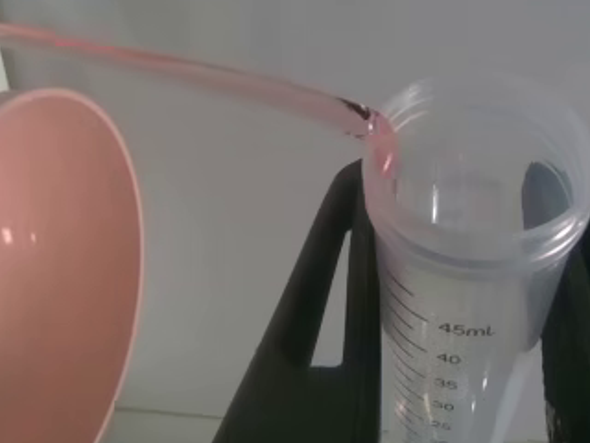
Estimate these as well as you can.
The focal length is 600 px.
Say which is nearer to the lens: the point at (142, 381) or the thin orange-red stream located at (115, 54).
The thin orange-red stream located at (115, 54) sits closer.
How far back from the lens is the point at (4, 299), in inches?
Close to 10.7 in.
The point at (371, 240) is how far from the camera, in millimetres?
Depth: 101 mm.
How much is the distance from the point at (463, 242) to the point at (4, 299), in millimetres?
Approximately 236 mm.
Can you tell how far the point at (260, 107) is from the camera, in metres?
That's 0.292 m.
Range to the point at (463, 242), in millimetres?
That's 86 mm.
